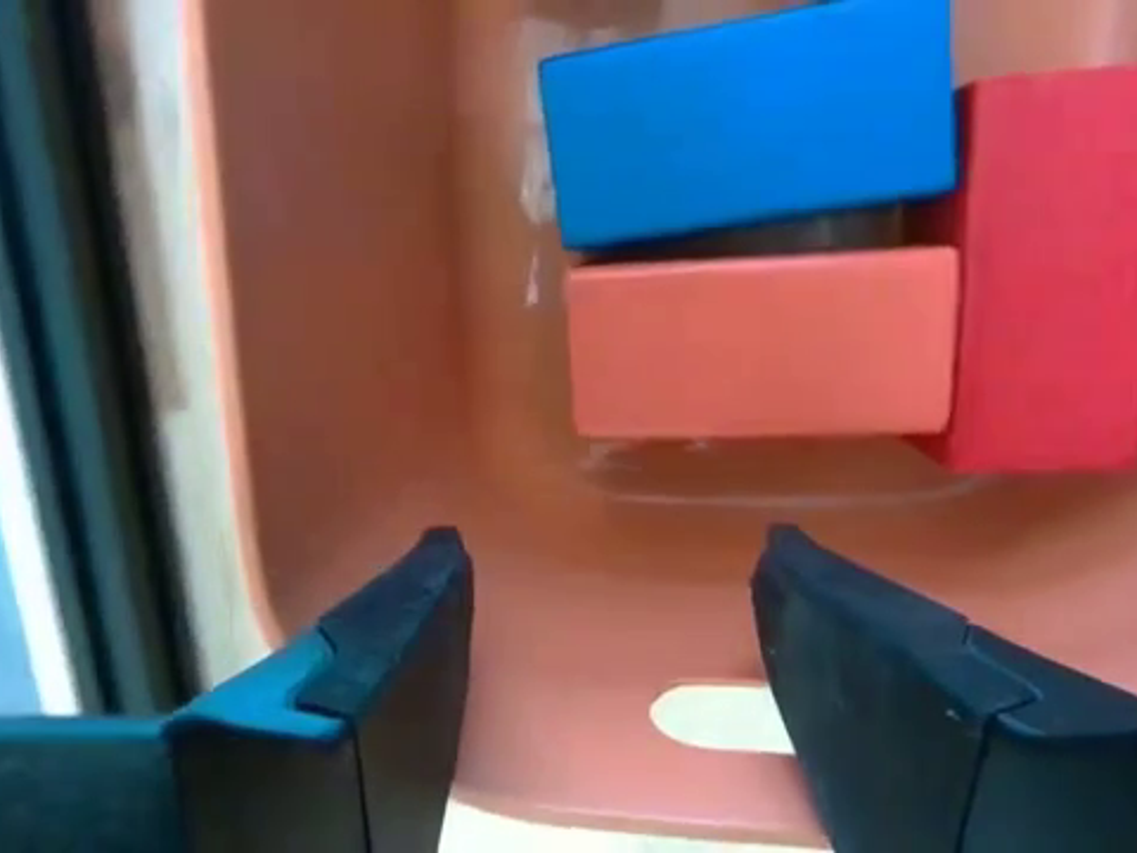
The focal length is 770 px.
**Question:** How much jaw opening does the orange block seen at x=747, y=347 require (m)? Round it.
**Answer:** Probably around 0.03 m.

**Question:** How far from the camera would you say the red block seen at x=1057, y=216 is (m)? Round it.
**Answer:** It's about 0.11 m away.

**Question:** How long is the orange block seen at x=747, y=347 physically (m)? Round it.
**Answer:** Roughly 0.06 m at its longest.

